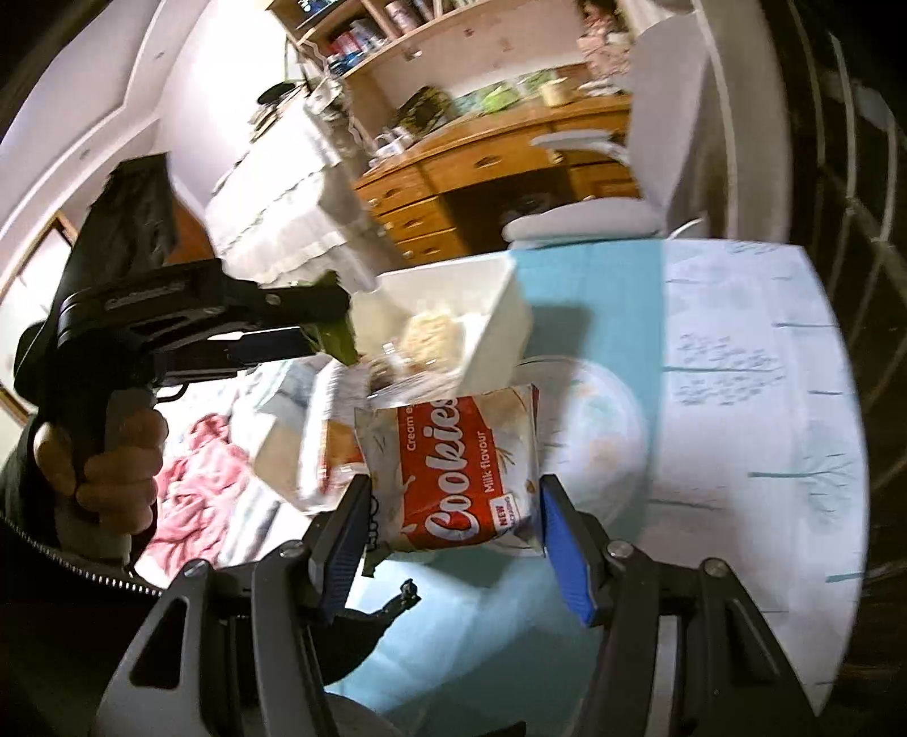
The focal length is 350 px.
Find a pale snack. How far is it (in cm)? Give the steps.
Pixel: (452, 466)
Edge pixels: (370, 472), (537, 467)
Span in the image = sqrt((537 - 370)^2 + (472 - 467)^2) = 167 px
True span: about 5.6 cm
Distance = focal length * true span / span in the image = 350 * 5.6 / 167 = 11.7 cm
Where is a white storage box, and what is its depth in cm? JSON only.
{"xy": [483, 285], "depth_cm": 40.7}
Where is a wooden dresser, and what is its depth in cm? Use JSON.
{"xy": [411, 193], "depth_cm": 114.2}
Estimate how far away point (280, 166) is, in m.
1.207
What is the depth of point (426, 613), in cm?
26.1
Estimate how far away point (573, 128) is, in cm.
72.9
